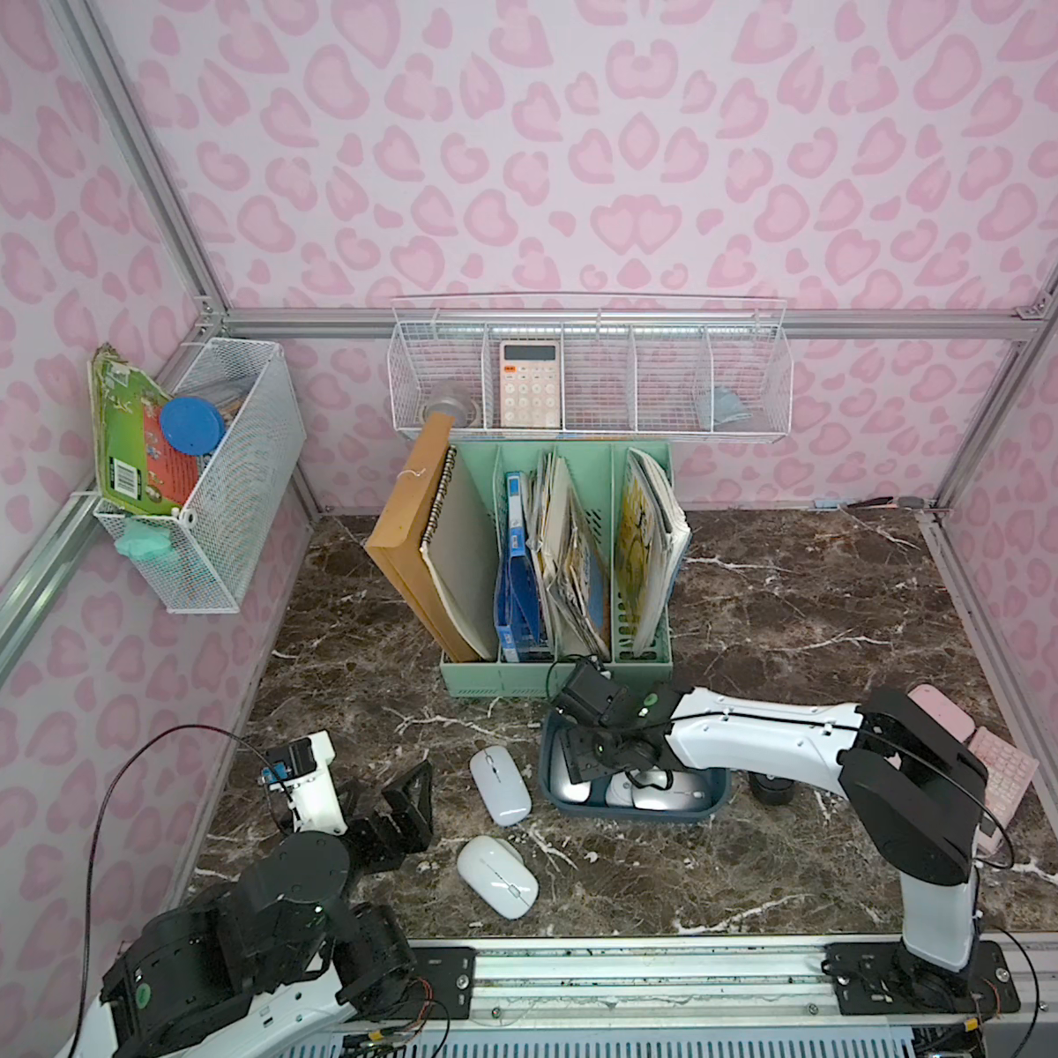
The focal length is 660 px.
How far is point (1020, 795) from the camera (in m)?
0.871
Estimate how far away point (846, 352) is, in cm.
103.1
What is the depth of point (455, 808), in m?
0.883
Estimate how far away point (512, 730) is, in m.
0.950
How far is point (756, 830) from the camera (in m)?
0.859
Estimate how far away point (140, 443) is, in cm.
73.3
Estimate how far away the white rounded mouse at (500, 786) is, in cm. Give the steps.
Actual span: about 12.1 cm
Opposite edges: (480, 745), (521, 826)
Span in pixels = sqrt((521 - 480)^2 + (826 - 745)^2) = 91 px
Distance from the camera = focal length * actual span / span in pixels = 660 * 12.1 / 91 = 87.8 cm
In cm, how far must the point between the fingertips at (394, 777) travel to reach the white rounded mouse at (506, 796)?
22.7
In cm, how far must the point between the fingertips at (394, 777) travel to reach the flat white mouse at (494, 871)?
20.4
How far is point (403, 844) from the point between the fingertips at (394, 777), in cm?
9.5
